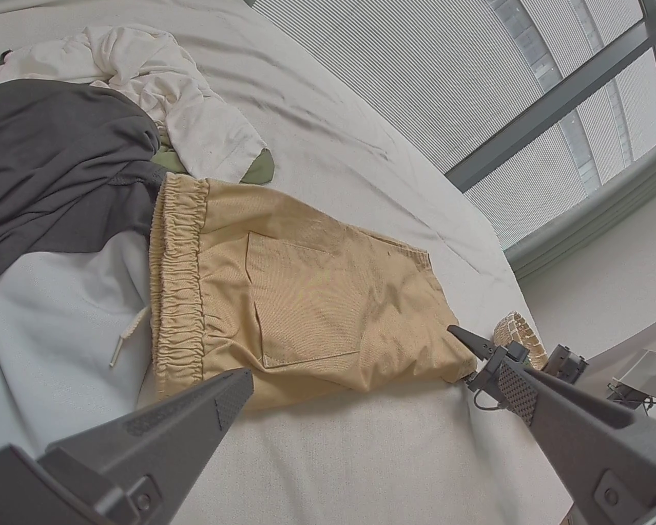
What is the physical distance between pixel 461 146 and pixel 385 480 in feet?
4.840

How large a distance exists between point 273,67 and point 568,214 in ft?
6.097

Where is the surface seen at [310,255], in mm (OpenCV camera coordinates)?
(-19, -8, 289)

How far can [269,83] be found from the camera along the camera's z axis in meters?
0.486

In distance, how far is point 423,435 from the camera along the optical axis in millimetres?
295

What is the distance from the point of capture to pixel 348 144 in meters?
0.583

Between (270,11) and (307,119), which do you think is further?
(270,11)

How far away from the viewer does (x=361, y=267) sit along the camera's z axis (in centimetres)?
34.2

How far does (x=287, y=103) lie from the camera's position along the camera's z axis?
1.628ft

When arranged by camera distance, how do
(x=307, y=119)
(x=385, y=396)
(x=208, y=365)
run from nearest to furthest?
(x=208, y=365) < (x=385, y=396) < (x=307, y=119)

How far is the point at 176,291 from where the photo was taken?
0.549 feet

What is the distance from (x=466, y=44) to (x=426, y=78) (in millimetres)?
250

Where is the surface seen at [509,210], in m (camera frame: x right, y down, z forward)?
(1.131, -0.313, 1.395)

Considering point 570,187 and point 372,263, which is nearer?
point 372,263

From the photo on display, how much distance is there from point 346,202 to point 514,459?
579 mm

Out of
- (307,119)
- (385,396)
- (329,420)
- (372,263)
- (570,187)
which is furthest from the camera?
(570,187)

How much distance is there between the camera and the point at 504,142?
111.2 cm

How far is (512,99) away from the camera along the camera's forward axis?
994 mm

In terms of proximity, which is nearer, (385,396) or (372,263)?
(385,396)

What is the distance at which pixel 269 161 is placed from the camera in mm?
355

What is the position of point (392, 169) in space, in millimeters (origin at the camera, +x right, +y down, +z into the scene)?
(176, -259, 695)

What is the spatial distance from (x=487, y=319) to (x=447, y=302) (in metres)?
0.201

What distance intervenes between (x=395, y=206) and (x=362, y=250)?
25.8cm
